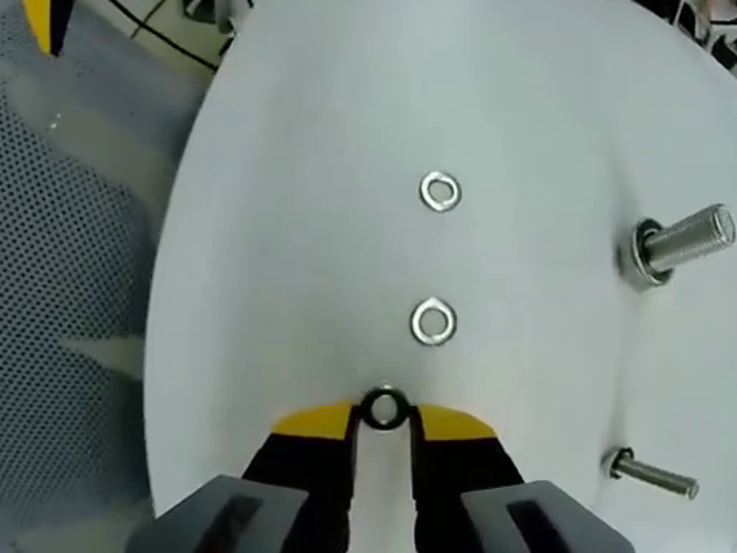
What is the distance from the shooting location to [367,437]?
0.405ft

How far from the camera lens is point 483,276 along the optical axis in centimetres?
13.6

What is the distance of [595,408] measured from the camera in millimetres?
123

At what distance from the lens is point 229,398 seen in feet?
0.416

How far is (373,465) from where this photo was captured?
12.1 centimetres

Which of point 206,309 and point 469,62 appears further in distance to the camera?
point 469,62

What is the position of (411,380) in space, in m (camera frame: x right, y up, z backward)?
(0.017, -0.042, -0.128)

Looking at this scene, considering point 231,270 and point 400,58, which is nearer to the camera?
point 231,270

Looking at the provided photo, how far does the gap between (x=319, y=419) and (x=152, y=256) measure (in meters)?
0.131

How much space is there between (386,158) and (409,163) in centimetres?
1.1

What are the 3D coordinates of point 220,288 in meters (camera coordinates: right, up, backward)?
(-0.066, -0.006, -0.136)

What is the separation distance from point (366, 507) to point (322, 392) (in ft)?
0.185

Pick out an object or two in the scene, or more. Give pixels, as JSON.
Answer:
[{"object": "small bolt", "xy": [651, 473]}]

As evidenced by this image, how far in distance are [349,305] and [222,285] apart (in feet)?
0.190

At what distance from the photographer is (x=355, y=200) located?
0.471 ft

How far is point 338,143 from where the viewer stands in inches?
5.90

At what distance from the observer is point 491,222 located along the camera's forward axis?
0.463ft

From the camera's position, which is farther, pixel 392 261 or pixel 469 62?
pixel 469 62
